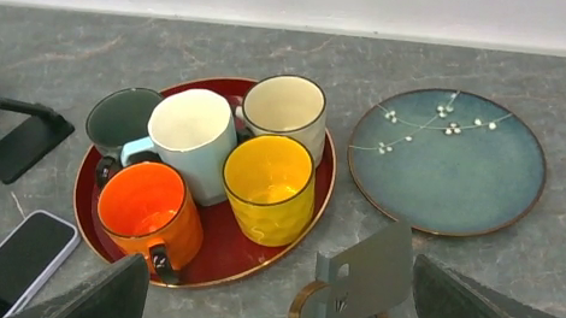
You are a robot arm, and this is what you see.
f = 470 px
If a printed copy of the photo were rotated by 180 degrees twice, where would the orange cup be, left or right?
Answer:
left
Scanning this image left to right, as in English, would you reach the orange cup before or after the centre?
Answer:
before
